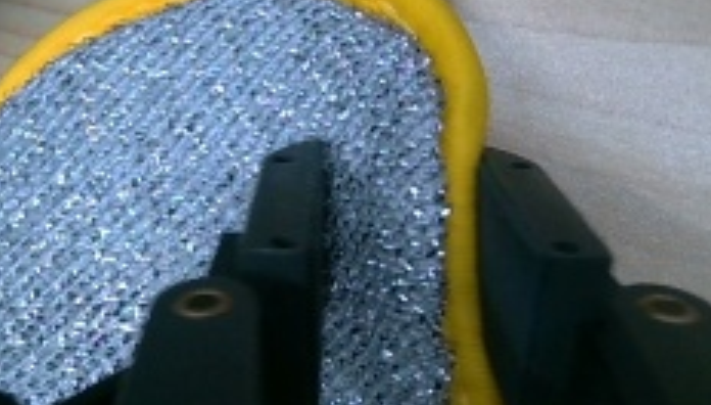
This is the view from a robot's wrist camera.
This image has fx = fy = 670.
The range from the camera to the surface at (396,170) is 0.09 m.
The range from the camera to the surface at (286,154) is 0.09 m.
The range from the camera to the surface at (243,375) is 0.06 m.
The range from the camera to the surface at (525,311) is 0.08 m.
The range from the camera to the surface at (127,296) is 0.10 m.
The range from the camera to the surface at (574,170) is 0.12 m.
